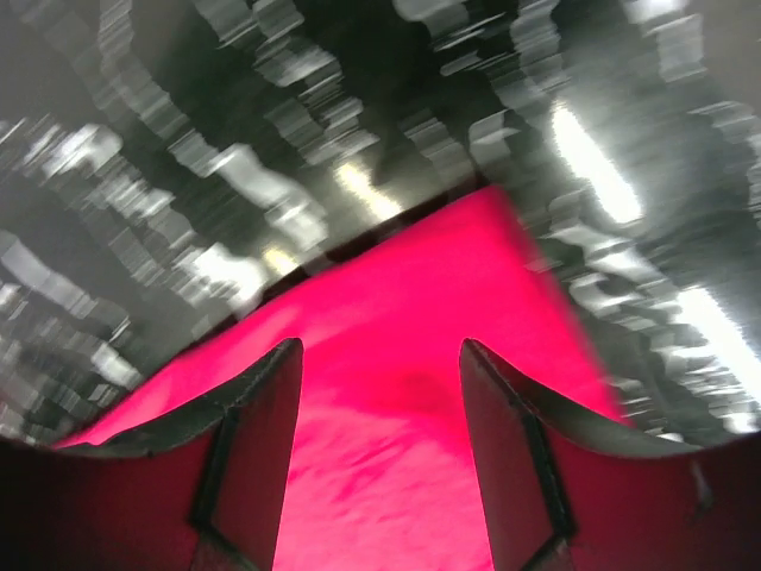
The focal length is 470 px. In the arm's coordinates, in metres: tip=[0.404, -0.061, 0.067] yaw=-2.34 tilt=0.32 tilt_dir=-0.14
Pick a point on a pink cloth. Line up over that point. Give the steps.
Pink cloth: pixel (382, 496)
Where the gripper would land: (406, 260)
Offset right in the image: about -0.015 m
Offset up in the image: about -0.198 m
Image right, in the arm's axes = (cos(yaw), sin(yaw)) = (cos(-2.34), sin(-2.34)) = (-0.696, -0.718)
Image up, in the arm's axes = (-sin(yaw), cos(yaw)) = (0.718, -0.696)
Move = offset right * image right + offset up * image up = -0.015 * (-0.696, -0.718) + (-0.198) * (0.718, -0.696) = (-0.132, 0.149) m
New position = tip + move = (0.404, -0.061) + (-0.132, 0.149) = (0.272, 0.088) m
Length of the move = sqrt((-0.132)^2 + 0.149^2) = 0.199 m
Lined up before the move (within 0.02 m)? 0.199 >= 0.02, so no
